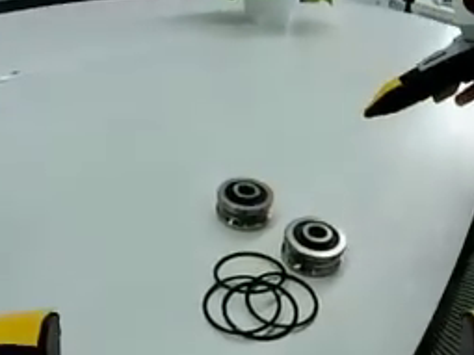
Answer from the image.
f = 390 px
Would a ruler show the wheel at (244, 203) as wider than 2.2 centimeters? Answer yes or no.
Yes
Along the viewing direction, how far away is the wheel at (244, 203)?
~274 millimeters
